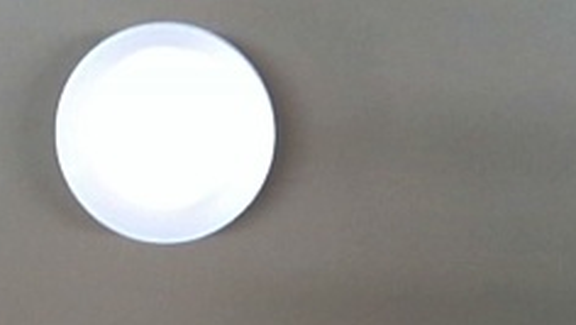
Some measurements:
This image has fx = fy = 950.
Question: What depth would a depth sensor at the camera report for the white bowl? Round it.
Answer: About 22 inches.

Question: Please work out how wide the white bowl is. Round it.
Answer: 5 inches or so.

